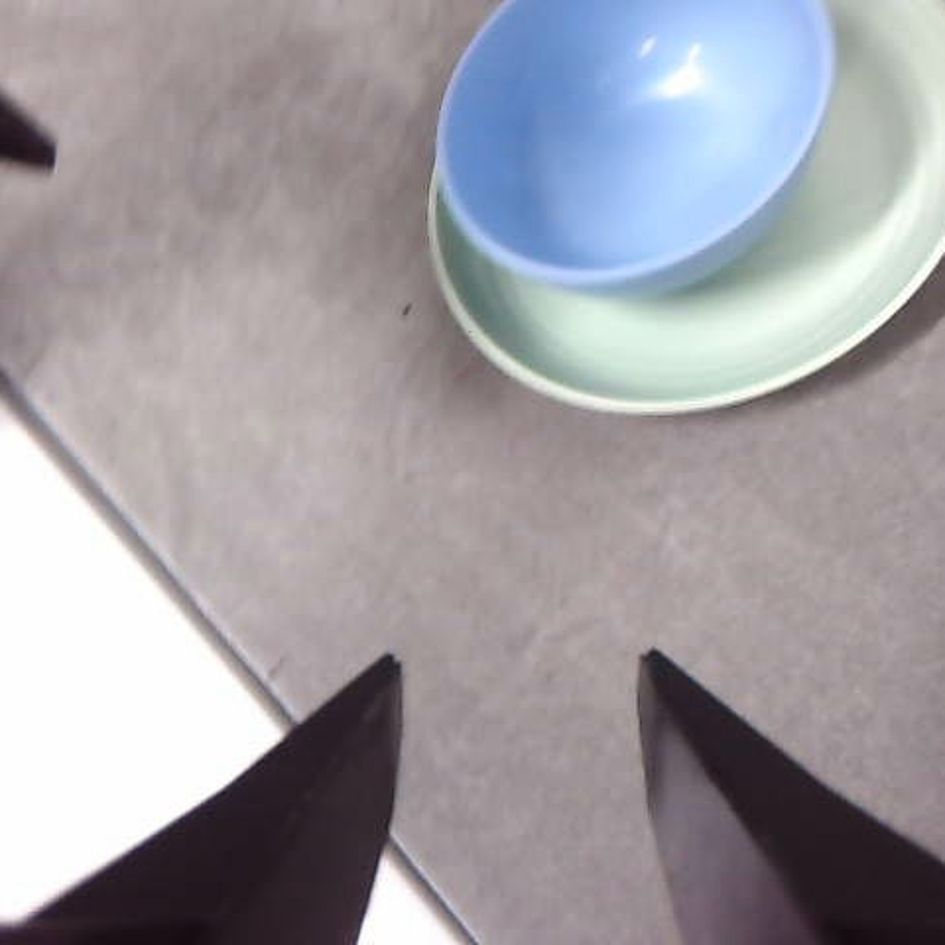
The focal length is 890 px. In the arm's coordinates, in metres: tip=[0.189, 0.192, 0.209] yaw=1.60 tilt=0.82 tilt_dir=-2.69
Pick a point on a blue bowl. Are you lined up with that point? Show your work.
Blue bowl: pixel (625, 138)
Going straight down, the gripper lands at: (745, 754)
Offset right in the image ≈ -0.025 m
Offset up in the image ≈ 0.233 m
Image right, in the arm's axes = (cos(yaw), sin(yaw)) = (cos(1.60), sin(1.60)) = (-0.029, 1.000)
Image up, in the arm's axes = (-sin(yaw), cos(yaw)) = (-1.000, -0.029)
Move = offset right × image right + offset up × image up = -0.025 × (-0.029, 1.000) + 0.233 × (-1.000, -0.029) = (-0.232, -0.032) m
Goal = tip + move = (0.189, 0.192) + (-0.232, -0.032) = (-0.043, 0.160) m
Distance to move = √((-0.232)² + (-0.032)²) = 0.234 m
Lined up (within 0.02 m)? 0.234 ≥ 0.02, so no
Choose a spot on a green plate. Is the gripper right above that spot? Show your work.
Green plate: pixel (882, 197)
Going straight down, the gripper lands at: (745, 754)
Offset right in the image ≈ 0.063 m
Offset up in the image ≈ 0.186 m
Image right, in the arm's axes = (cos(yaw), sin(yaw)) = (cos(1.60), sin(1.60)) = (-0.029, 1.000)
Image up, in the arm's axes = (-sin(yaw), cos(yaw)) = (-1.000, -0.029)
Move = offset right × image right + offset up × image up = 0.063 × (-0.029, 1.000) + 0.186 × (-1.000, -0.029) = (-0.188, 0.058) m
Goal = tip + move = (0.189, 0.192) + (-0.188, 0.058) = (0.001, 0.250) m
Distance to move = √((-0.188)² + 0.058²) = 0.197 m
Lined up (within 0.02 m)? 0.197 ≥ 0.02, so no
